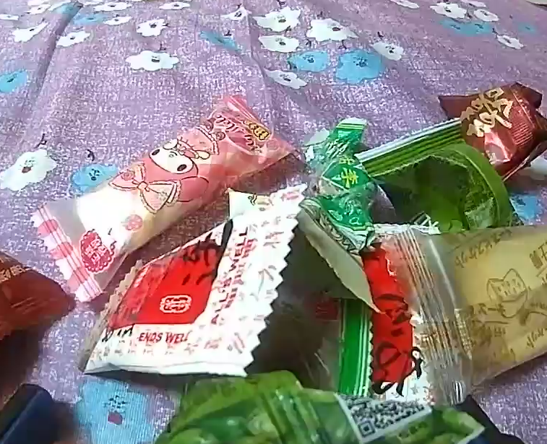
please estimate depth for point 460,160
Use centimetres. No need to be exact.
Answer:
13
Camera distance of point 119,263 (centimetres)? No need to be exact.
Answer:
13
Are the camera and point 230,233 separated by more than 4.1cm?
Answer:
Yes.
What's the depth to point 73,201 (centimetres)? No need to be exact.
Answer:
14
Estimate how far from the lens point 108,25 is. Use centimetres. No need to be exact.
Answer:
24
depth from camera for point 371,284
Use centimetres. No need to be exact.
Answer:
11
